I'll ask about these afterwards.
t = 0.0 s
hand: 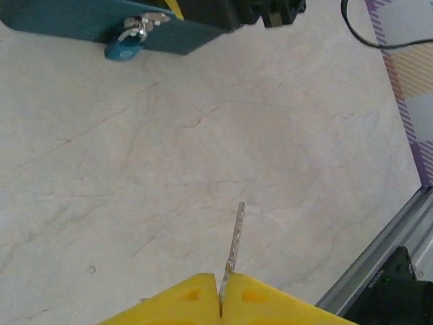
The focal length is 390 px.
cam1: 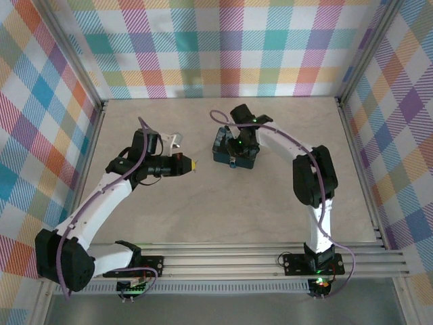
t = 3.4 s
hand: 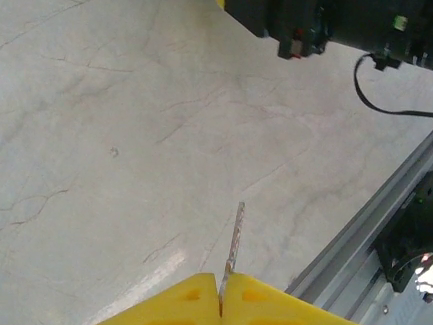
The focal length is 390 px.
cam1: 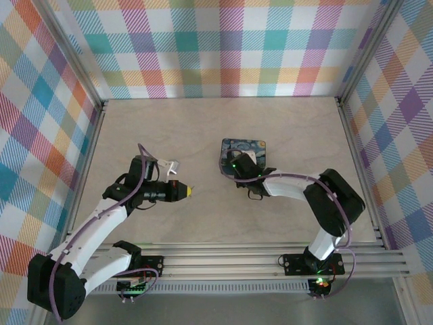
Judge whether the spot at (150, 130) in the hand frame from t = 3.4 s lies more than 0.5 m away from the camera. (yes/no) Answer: no
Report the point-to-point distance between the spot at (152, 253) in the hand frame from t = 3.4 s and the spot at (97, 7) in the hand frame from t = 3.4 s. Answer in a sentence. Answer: The vector from the spot at (152, 253) in the hand frame from t = 3.4 s to the spot at (97, 7) in the hand frame from t = 3.4 s has a length of 0.159 m.
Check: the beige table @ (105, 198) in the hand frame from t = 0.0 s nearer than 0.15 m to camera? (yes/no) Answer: no
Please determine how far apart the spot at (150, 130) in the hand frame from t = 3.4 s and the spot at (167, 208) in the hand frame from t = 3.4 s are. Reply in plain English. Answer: Straight-line distance, the spot at (150, 130) in the hand frame from t = 3.4 s to the spot at (167, 208) in the hand frame from t = 3.4 s: 0.053 m.
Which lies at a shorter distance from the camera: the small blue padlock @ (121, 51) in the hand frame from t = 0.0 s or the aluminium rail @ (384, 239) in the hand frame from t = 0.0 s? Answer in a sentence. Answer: Between the small blue padlock @ (121, 51) in the hand frame from t = 0.0 s and the aluminium rail @ (384, 239) in the hand frame from t = 0.0 s, the one closer to the camera is the small blue padlock.
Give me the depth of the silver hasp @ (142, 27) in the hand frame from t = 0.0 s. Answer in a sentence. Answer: The distance from the camera to the silver hasp @ (142, 27) in the hand frame from t = 0.0 s is 0.279 m.
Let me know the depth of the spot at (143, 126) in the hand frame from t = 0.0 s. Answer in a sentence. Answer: The z-distance from the camera to the spot at (143, 126) in the hand frame from t = 0.0 s is 0.328 m.
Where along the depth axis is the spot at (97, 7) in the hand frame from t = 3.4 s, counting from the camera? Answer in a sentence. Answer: The scene depth at the spot at (97, 7) in the hand frame from t = 3.4 s is 0.244 m.
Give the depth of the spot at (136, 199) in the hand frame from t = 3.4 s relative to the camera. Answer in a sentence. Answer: The photo places the spot at (136, 199) in the hand frame from t = 3.4 s at a depth of 0.248 m.
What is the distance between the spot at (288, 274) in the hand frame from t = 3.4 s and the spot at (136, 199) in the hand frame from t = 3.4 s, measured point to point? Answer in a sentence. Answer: From the spot at (288, 274) in the hand frame from t = 3.4 s to the spot at (136, 199) in the hand frame from t = 3.4 s it is 0.158 m.
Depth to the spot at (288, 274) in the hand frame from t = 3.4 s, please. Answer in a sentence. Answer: Along the camera's viewing axis, the spot at (288, 274) in the hand frame from t = 3.4 s is 0.334 m out.
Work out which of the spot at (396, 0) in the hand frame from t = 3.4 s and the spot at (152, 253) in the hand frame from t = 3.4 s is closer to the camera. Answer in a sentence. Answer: Of the spot at (152, 253) in the hand frame from t = 3.4 s and the spot at (396, 0) in the hand frame from t = 3.4 s, the one nearer the lens is the spot at (396, 0) in the hand frame from t = 3.4 s.
